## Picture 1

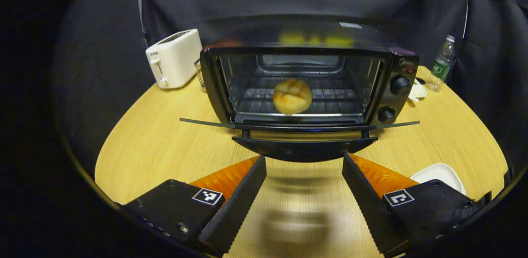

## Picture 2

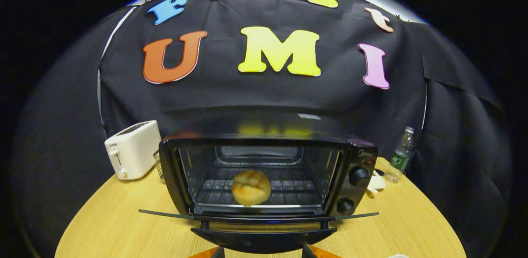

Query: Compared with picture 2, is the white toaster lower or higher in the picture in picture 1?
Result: higher
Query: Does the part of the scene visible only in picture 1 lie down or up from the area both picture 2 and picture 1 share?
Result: down
